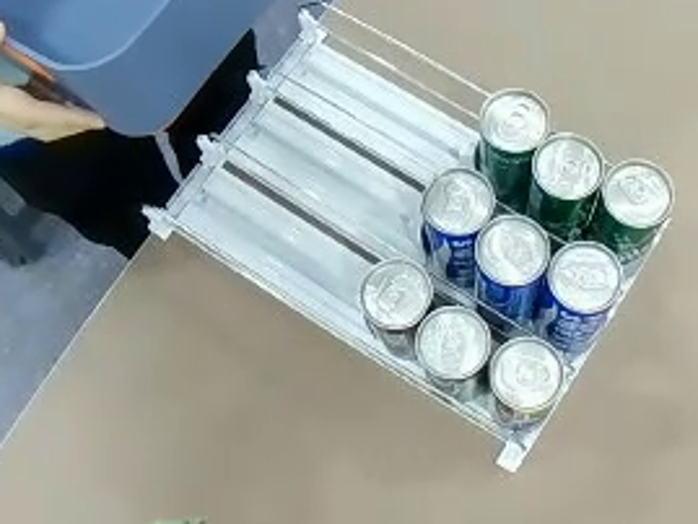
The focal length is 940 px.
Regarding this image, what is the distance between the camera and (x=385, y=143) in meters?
0.81

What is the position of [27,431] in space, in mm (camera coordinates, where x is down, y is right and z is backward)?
(148, -285, -782)

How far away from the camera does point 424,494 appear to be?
727 mm

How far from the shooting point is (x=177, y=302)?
0.80 meters

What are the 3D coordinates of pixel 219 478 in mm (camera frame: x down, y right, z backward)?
(177, -109, -751)

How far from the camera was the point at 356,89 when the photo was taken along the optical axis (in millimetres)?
833

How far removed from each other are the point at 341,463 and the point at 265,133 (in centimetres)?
29.8

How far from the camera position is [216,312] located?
0.79 metres

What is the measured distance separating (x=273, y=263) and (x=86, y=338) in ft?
0.59

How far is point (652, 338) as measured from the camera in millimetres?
740

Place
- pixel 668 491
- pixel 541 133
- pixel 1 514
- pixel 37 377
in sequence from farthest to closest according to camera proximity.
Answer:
pixel 37 377
pixel 1 514
pixel 668 491
pixel 541 133

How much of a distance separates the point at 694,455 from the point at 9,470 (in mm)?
582

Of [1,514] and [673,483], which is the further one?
[1,514]

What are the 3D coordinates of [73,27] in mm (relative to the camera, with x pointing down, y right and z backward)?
(-160, -193, -615)

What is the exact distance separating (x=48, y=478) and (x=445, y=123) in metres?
0.47

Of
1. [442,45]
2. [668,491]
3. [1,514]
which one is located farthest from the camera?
[442,45]

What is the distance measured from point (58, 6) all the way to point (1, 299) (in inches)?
51.57

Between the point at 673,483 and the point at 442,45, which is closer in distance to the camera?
the point at 673,483

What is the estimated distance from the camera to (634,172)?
0.64 meters

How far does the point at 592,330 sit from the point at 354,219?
237 mm

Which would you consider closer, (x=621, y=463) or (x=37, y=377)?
(x=621, y=463)

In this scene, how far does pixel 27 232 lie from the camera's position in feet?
5.80

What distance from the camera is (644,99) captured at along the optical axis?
0.80 metres
